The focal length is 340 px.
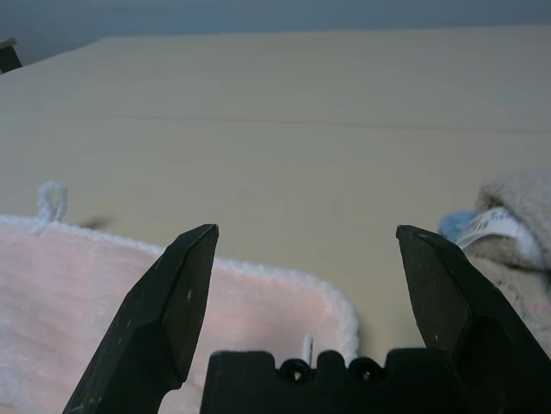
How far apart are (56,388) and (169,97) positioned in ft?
1.564

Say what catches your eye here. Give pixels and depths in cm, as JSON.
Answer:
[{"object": "towel", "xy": [284, 297], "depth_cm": 19.9}]

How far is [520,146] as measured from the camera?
0.355 metres

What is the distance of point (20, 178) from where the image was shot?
36.0cm

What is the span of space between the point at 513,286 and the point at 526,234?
0.024 m

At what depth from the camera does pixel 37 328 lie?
0.626 feet

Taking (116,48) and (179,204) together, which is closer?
(179,204)

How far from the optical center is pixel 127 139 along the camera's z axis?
0.428 metres

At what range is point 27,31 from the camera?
1174mm

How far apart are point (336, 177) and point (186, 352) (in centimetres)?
25.8

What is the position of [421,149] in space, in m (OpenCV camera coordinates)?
(0.159, -0.063, 0.361)

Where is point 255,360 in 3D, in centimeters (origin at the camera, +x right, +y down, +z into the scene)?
(-0.3, 3.0, 6.7)

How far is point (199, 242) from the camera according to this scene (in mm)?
106

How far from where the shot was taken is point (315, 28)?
887mm

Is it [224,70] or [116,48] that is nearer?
[224,70]

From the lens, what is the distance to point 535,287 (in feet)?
0.483

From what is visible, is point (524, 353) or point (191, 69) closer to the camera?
point (524, 353)

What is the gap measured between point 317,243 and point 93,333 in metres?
0.153
